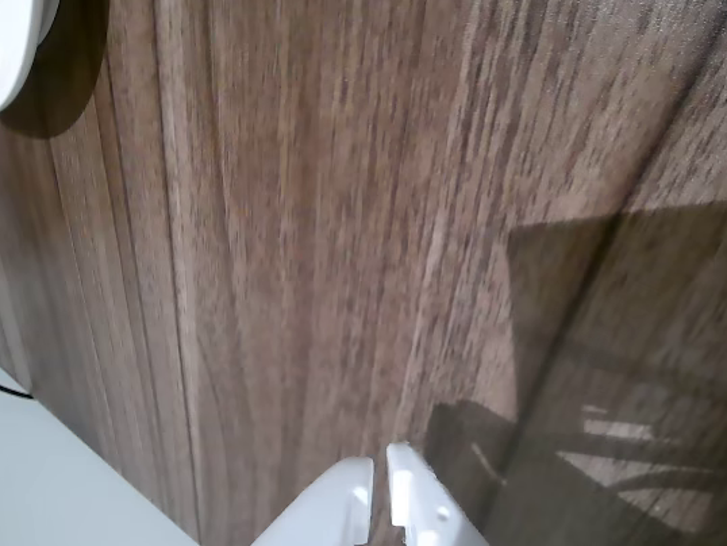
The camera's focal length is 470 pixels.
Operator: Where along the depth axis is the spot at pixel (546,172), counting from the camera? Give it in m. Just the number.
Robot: 0.101
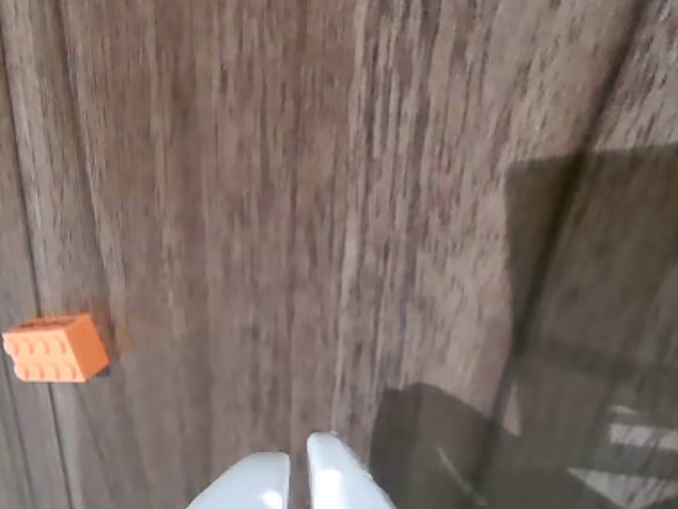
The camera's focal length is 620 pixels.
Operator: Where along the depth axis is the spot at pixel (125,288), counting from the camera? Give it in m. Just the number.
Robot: 0.167
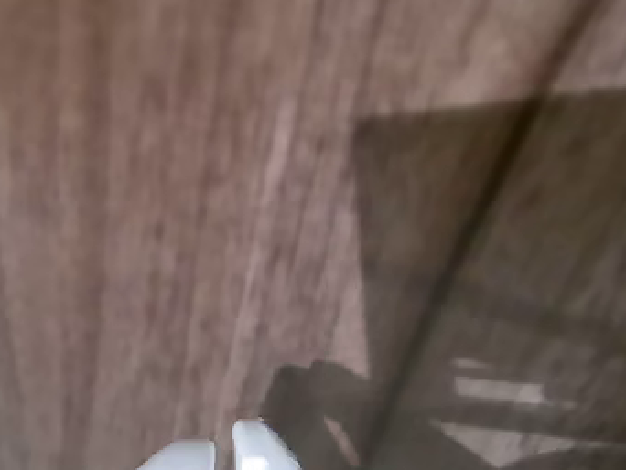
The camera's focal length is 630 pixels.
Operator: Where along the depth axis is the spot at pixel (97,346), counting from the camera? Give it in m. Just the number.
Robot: 0.157
